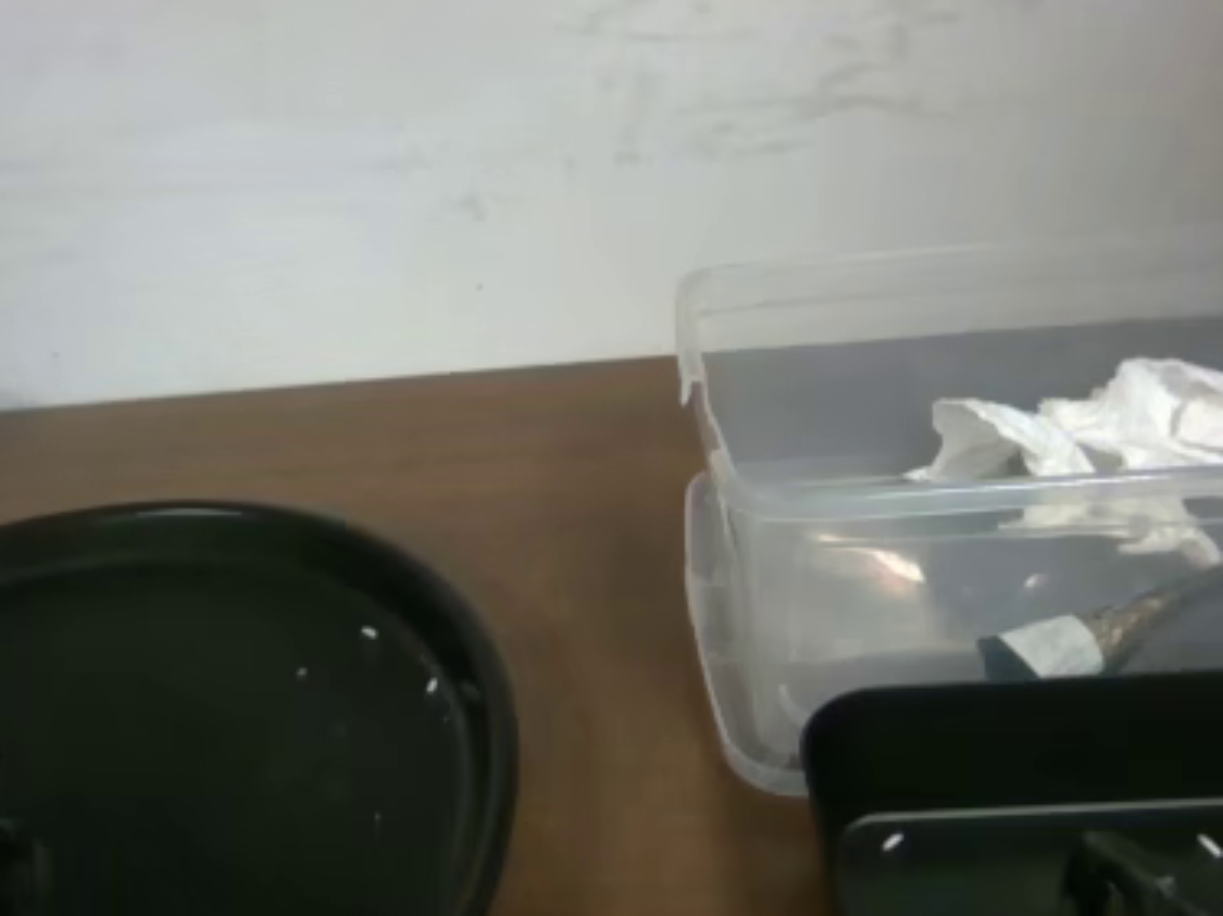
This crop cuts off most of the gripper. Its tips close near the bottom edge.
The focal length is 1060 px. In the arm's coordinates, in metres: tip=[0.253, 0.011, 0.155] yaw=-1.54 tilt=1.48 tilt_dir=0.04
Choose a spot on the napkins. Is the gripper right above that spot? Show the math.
Napkins: pixel (1126, 425)
Going straight down, the gripper lands: below the image
Offset right in the image ~ 0.207 m
Offset up in the image ~ 0.298 m
Image right, in the arm's axes = (cos(yaw), sin(yaw)) = (cos(-1.54), sin(-1.54)) = (0.031, -1.000)
Image up, in the arm's axes = (-sin(yaw), cos(yaw)) = (1.000, 0.031)
Move = offset right * image right + offset up * image up = 0.207 * (0.031, -1.000) + 0.298 * (1.000, 0.031) = (0.304, -0.198) m
Target = tip + move = (0.253, 0.011) + (0.304, -0.198) = (0.557, -0.187) m
Length of the move = sqrt(0.304**2 + (-0.198)**2) = 0.363 m
Lined up (within 0.02 m)? 0.363 >= 0.02, so no
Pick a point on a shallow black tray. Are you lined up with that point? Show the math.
Shallow black tray: pixel (1143, 790)
Going straight down, the gripper lands: below the image
Offset right in the image ~ 0.151 m
Offset up in the image ~ 0.152 m
Image right, in the arm's axes = (cos(yaw), sin(yaw)) = (cos(-1.54), sin(-1.54)) = (0.031, -1.000)
Image up, in the arm's axes = (-sin(yaw), cos(yaw)) = (1.000, 0.031)
Move = offset right * image right + offset up * image up = 0.151 * (0.031, -1.000) + 0.152 * (1.000, 0.031) = (0.157, -0.146) m
Target = tip + move = (0.253, 0.011) + (0.157, -0.146) = (0.410, -0.135) m
Length of the move = sqrt(0.157**2 + (-0.146)**2) = 0.214 m
Lined up (within 0.02 m)? 0.214 >= 0.02, so no
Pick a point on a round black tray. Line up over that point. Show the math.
Round black tray: pixel (4, 761)
Going straight down, the gripper lands: below the image
Offset right in the image ~ -0.209 m
Offset up in the image ~ 0.206 m
Image right, in the arm's axes = (cos(yaw), sin(yaw)) = (cos(-1.54), sin(-1.54)) = (0.031, -1.000)
Image up, in the arm's axes = (-sin(yaw), cos(yaw)) = (1.000, 0.031)
Move = offset right * image right + offset up * image up = -0.209 * (0.031, -1.000) + 0.206 * (1.000, 0.031) = (0.200, 0.215) m
Target = tip + move = (0.253, 0.011) + (0.200, 0.215) = (0.453, 0.226) m
Length of the move = sqrt(0.200**2 + 0.215**2) = 0.294 m
Lined up before the move (within 0.02 m)? 0.294 >= 0.02, so no
